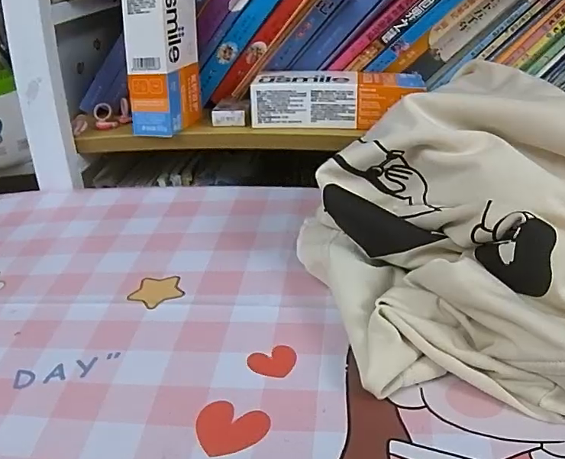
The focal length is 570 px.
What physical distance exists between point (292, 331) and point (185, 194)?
212 mm

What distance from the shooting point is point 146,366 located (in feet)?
0.93

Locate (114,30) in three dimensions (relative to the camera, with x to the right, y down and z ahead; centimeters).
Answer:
(-18.7, -22.9, 59.5)

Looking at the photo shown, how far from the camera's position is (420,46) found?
0.49 metres

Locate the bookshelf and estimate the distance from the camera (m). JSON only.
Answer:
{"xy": [404, 4], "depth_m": 0.470}

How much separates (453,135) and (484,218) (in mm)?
62

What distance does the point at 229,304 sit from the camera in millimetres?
327

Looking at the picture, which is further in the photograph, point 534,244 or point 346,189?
point 346,189

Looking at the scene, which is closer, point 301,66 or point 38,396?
point 38,396

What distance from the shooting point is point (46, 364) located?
0.950 feet

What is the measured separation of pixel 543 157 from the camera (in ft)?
0.98

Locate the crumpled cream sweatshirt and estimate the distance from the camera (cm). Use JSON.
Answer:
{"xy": [503, 243], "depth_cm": 25.8}

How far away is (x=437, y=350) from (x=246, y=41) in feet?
1.19

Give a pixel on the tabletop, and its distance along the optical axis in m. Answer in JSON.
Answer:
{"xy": [38, 319], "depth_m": 0.328}

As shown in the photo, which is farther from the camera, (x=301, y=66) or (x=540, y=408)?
(x=301, y=66)

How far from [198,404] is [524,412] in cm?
15.3

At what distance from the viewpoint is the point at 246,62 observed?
52.2 cm

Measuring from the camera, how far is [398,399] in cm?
25.1

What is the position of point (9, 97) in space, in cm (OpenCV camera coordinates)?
(-28.9, -15.3, 55.1)

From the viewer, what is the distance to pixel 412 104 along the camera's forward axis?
1.068 ft
